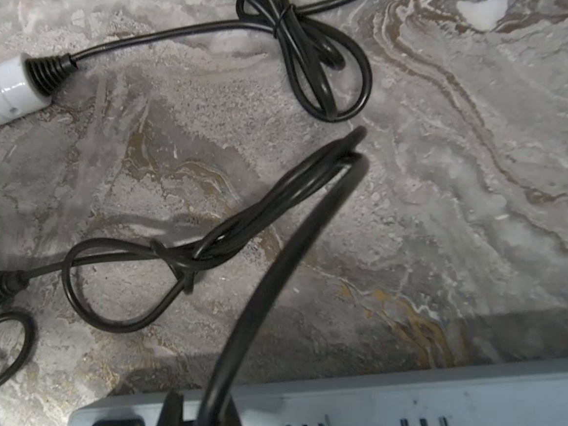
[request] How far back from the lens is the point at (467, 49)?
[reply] about 7.8 inches
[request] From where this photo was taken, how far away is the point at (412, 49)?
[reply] about 7.9 inches
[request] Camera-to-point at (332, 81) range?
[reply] about 7.8 inches
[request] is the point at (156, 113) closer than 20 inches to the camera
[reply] yes
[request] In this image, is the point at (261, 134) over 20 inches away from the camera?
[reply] no
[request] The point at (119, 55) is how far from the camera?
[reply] about 8.4 inches
